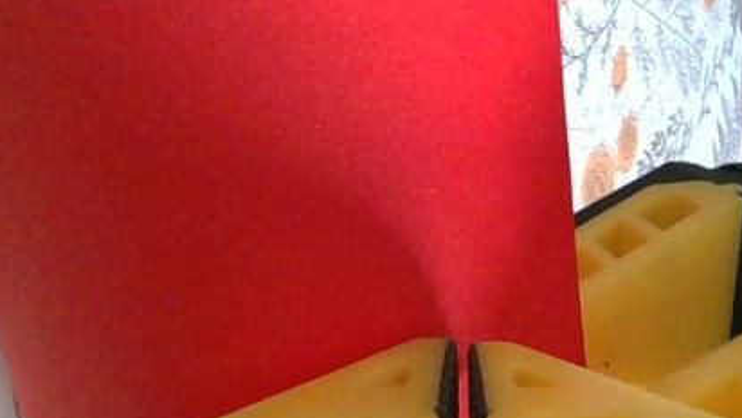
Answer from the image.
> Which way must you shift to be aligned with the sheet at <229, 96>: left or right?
Looks like left.
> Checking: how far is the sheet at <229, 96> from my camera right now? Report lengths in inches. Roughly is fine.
I'd say 3 inches.
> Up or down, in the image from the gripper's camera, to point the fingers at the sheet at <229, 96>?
The answer is up.
